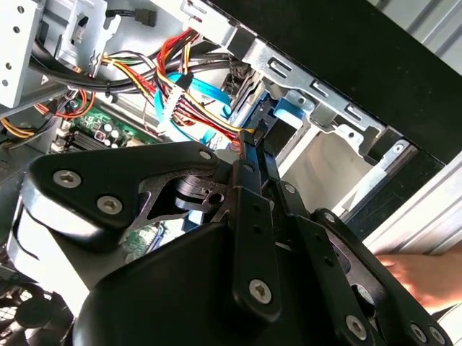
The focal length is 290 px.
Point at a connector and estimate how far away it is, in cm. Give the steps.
Position in the image: (146, 17)
Opposite edges: (135, 14), (156, 19)
Size in pixels = √((156 - 135)² + (19 - 14)²) = 22 px
Physical size ≈ 2.0 cm
Distance = focal length × physical size / size in pixels = 290 × 2.0 / 22 = 26.4 cm
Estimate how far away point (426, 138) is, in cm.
14.4
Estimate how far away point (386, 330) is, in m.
0.084
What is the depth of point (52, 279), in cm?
7.2
